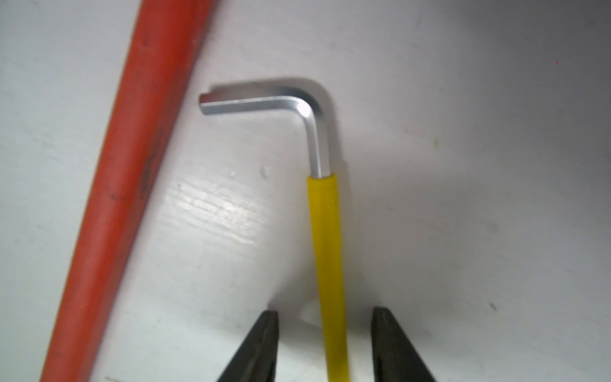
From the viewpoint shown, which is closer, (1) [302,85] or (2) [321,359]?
(1) [302,85]

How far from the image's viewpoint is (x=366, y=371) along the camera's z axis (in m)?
0.090

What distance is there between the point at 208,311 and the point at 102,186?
0.047 metres

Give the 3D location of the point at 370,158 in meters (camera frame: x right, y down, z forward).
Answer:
(0.018, -0.008, 0.069)

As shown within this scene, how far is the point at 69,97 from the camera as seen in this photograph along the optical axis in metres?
0.067

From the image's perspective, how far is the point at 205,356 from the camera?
0.093 metres

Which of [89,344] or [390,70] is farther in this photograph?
[89,344]

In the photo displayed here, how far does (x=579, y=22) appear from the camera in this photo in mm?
56

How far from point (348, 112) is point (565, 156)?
0.200 ft

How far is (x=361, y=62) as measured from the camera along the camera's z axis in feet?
0.202

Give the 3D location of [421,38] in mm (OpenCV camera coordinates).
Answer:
(29, -35, 59)

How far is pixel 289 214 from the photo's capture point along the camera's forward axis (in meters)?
0.075

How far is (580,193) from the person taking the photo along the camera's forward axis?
69mm

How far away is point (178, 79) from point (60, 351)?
90 millimetres

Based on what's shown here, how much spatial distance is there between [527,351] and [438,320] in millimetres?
35

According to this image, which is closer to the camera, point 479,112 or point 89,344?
point 479,112

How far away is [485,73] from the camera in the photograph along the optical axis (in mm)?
61

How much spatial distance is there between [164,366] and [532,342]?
12.7 cm

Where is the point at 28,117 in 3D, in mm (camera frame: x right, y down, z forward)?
(-72, -18, 70)

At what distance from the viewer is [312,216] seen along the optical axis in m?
0.072

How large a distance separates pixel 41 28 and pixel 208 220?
5.8 centimetres
